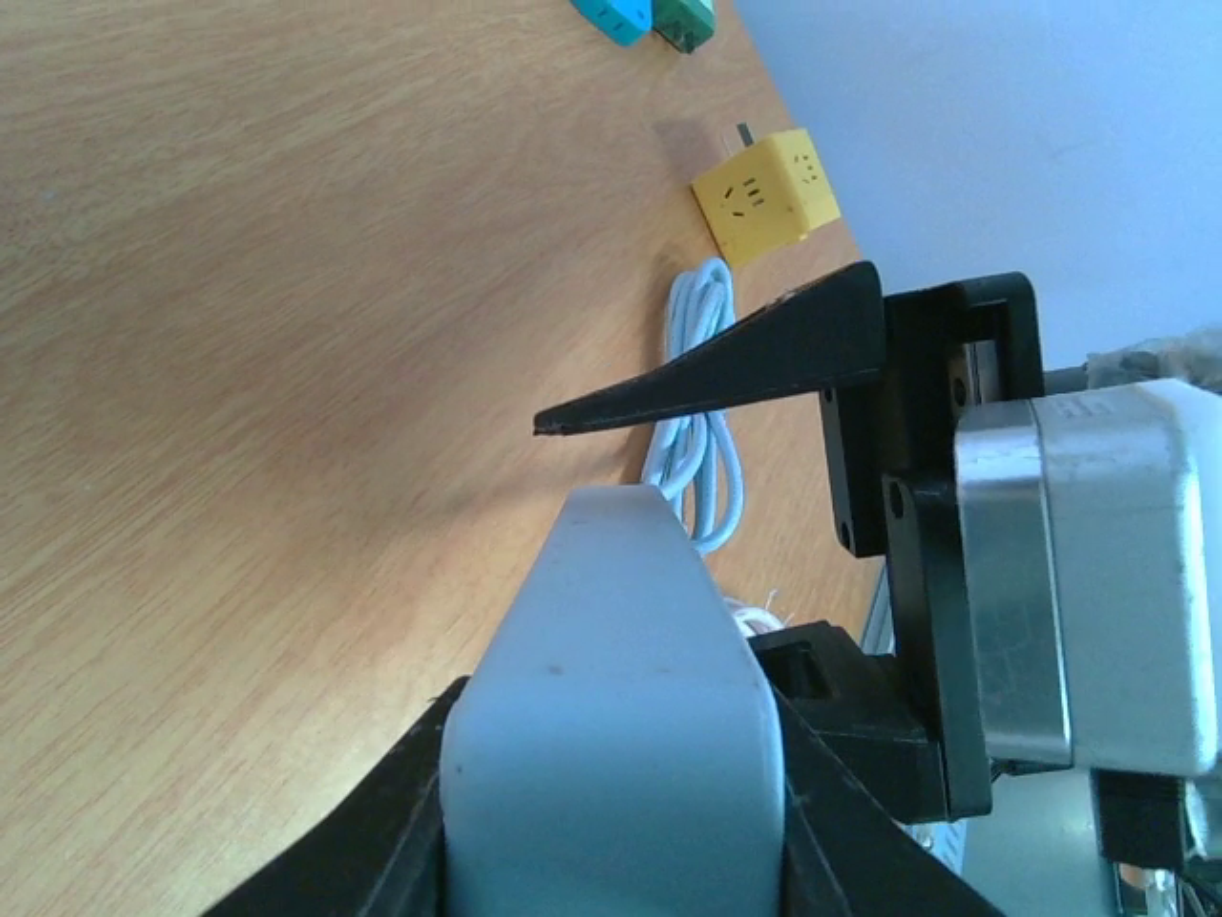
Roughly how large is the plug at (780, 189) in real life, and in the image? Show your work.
Actual span ≈ 7.4 cm
Edge pixels: (707, 220), (822, 172)
Span in pixels = √((822 - 707)² + (220 - 172)²) = 125 px
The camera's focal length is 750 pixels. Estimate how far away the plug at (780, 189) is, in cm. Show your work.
Depth = focal length × actual span / span in pixels = 750 × 7.4 / 125 = 44.4 cm
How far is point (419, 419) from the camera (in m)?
0.272
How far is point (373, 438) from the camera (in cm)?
25.7
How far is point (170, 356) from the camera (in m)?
0.216
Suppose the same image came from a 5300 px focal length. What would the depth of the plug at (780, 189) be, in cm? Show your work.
Depth = focal length × actual span / span in pixels = 5300 × 7.4 / 125 = 313.8 cm
